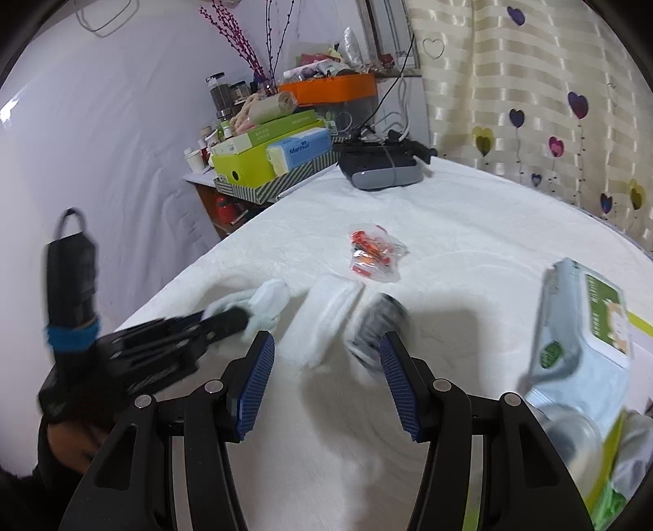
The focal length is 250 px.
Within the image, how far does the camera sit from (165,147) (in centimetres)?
77.9

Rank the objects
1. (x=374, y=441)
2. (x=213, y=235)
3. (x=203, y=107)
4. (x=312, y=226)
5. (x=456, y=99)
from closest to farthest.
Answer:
(x=374, y=441), (x=312, y=226), (x=456, y=99), (x=203, y=107), (x=213, y=235)

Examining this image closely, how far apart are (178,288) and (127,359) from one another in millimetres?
238

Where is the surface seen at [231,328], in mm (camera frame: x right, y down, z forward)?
(-70, 41, 176)

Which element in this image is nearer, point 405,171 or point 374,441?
point 374,441

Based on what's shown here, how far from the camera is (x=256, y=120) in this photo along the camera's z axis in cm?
56.3

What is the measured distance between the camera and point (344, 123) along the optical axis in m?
0.657

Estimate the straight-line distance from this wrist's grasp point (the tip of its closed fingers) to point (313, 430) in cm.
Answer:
8.9

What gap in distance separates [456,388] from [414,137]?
72.8 centimetres

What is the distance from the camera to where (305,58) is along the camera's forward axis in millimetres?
564

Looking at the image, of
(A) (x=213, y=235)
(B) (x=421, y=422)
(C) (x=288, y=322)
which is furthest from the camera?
(A) (x=213, y=235)

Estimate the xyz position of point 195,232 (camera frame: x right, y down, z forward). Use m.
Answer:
(-0.601, -0.193, 1.050)

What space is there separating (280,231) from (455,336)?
273mm

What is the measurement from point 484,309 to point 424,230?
13.6 centimetres

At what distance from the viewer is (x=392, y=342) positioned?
0.106 m

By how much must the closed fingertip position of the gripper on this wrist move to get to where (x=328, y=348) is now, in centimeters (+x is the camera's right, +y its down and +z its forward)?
(0.2, 2.9, 8.5)

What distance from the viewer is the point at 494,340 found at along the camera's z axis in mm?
180

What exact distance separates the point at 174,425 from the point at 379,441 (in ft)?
0.472

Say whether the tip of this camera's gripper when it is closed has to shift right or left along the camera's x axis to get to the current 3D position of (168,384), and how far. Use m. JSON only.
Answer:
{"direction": "left", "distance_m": 0.085}

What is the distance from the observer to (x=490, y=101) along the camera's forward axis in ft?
1.217

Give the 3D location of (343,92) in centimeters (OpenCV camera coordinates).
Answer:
(4.9, -49.3, 55.4)

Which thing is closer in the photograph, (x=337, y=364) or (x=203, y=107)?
(x=337, y=364)

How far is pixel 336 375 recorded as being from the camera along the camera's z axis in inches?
7.66

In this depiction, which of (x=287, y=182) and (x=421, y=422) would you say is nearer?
(x=421, y=422)

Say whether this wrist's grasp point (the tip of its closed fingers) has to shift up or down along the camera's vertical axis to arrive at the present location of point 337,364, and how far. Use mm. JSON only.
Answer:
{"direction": "down", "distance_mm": 39}

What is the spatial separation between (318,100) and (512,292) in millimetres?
673

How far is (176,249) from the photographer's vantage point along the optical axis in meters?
1.012
